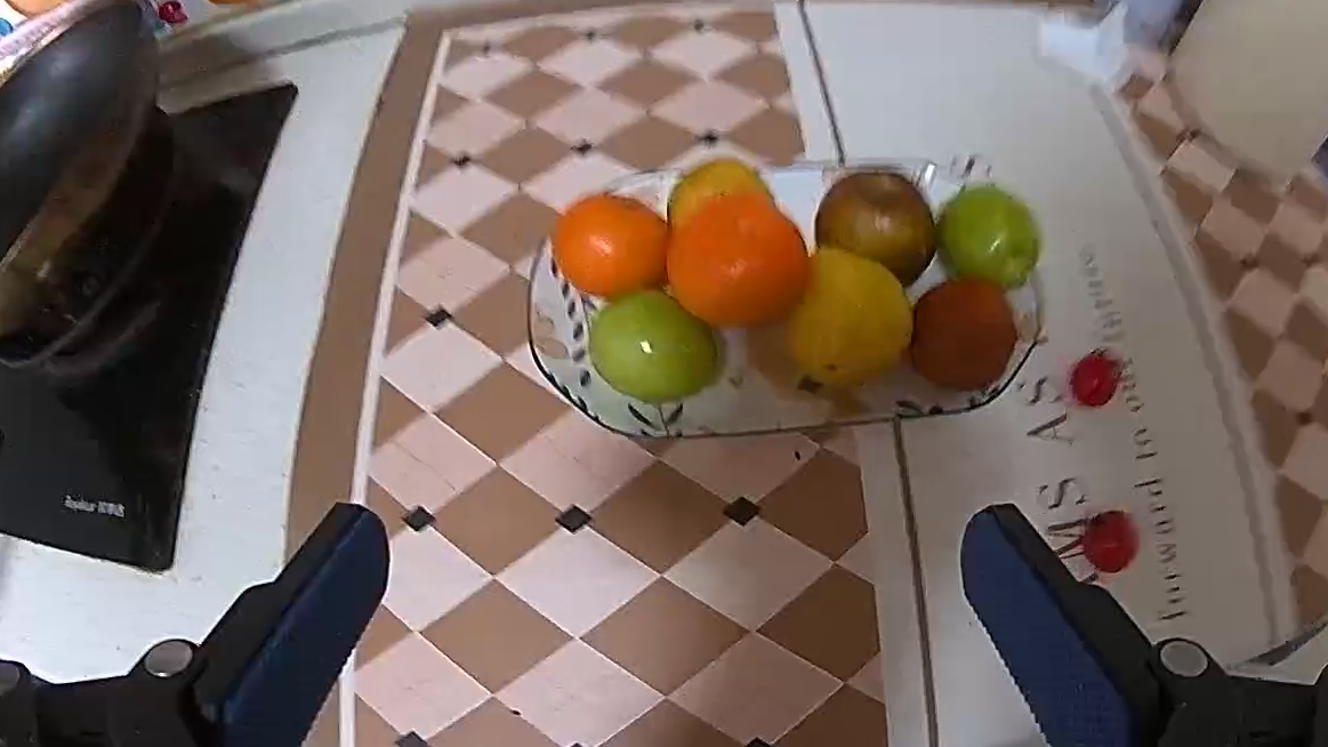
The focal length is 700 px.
Q: Quick check: width of the yellow lemon-like fruit seen at column 851, row 322? Measure in cm. Format: JSON
A: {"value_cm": 5.5}
Q: The patterned oval plate — depth? Measure in cm. Format: JSON
A: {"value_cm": 35.1}
Q: How far away from the viewer does the green apple seen at column 984, row 230 sit? Measure in cm. Format: JSON
A: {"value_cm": 32.7}
